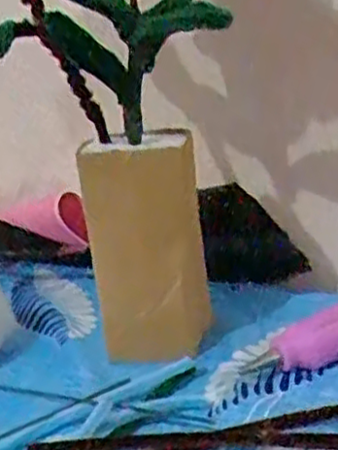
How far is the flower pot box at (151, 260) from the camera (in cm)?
43.8
